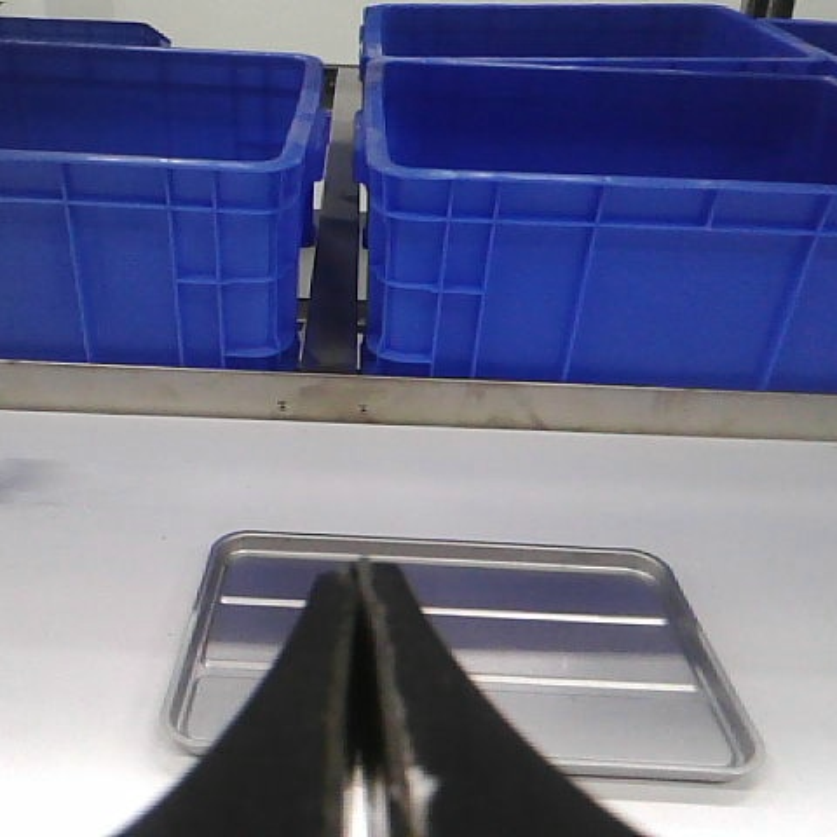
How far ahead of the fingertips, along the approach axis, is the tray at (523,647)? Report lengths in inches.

about 9.1 inches

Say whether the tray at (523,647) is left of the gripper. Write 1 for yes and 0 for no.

0

